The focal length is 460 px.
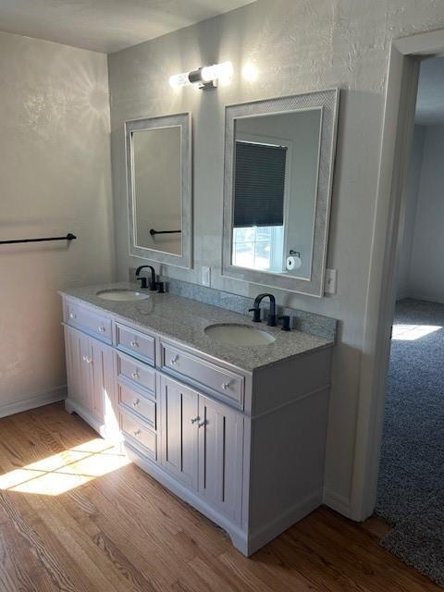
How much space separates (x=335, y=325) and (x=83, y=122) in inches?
88.5

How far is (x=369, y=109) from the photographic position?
1.86 meters

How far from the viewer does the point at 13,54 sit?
2.78 metres

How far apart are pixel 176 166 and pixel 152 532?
1.98 metres

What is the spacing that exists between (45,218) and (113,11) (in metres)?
1.35

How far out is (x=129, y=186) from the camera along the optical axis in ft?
10.4

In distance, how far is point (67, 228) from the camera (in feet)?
10.5

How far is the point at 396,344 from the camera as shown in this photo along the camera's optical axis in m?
4.52

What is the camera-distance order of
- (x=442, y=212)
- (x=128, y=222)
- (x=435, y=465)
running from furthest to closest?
(x=442, y=212)
(x=128, y=222)
(x=435, y=465)

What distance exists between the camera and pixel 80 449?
274 cm

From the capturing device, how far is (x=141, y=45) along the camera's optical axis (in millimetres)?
2879

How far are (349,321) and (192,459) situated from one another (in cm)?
97

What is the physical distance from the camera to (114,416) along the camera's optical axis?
2713 mm

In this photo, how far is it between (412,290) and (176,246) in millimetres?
4739

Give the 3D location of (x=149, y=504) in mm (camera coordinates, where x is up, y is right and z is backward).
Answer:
(-1029, -358, -2268)

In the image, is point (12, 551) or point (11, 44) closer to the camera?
point (12, 551)

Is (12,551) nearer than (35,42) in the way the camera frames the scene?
Yes

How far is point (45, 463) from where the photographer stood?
259 cm

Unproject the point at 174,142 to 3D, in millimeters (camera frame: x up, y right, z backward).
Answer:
(921, -287, -2766)

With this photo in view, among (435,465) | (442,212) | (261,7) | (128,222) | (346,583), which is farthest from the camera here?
(442,212)

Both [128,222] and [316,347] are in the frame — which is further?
[128,222]

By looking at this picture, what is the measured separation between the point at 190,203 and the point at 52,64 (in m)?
1.32

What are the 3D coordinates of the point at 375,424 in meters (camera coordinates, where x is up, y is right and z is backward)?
(-0.58, 0.70, -2.09)
